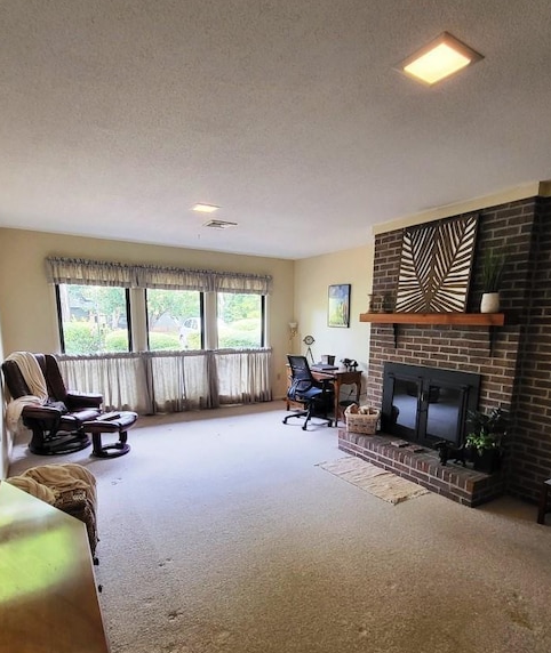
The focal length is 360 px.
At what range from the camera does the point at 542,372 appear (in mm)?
2735

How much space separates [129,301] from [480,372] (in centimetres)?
442

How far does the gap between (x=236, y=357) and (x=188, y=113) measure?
4.41 meters

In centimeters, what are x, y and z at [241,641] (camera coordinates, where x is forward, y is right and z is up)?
(156, -15, -141)

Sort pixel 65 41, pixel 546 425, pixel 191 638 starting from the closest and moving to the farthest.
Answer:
pixel 65 41 < pixel 191 638 < pixel 546 425

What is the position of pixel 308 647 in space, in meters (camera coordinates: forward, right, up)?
(1.53, 0.14, -1.41)

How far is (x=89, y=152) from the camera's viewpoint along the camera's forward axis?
2238 millimetres

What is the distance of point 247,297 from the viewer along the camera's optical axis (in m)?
6.07

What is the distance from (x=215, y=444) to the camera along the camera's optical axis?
4055mm

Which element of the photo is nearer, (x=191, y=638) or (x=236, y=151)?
(x=191, y=638)

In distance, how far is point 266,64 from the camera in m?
1.41

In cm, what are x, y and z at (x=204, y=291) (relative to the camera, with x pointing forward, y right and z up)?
(558, -110, 53)

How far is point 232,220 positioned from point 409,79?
2.53 metres

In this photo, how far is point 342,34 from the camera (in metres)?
1.25

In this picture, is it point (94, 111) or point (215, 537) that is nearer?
point (94, 111)

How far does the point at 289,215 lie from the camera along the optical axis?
3.52 m

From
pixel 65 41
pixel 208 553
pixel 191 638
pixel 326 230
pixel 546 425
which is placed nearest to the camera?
pixel 65 41

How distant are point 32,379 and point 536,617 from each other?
4.59 meters

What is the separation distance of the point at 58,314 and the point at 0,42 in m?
3.92

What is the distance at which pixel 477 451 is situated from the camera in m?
2.84

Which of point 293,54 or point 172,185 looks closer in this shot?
point 293,54

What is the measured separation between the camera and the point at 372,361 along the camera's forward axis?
403 centimetres

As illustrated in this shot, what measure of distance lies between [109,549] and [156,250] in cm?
401
